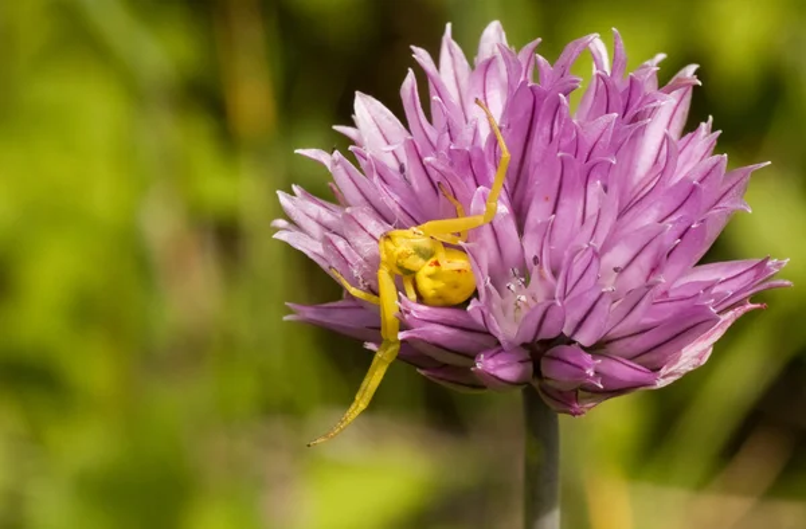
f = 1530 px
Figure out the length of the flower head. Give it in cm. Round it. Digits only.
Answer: 3
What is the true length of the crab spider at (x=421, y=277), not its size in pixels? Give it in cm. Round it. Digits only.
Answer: 2
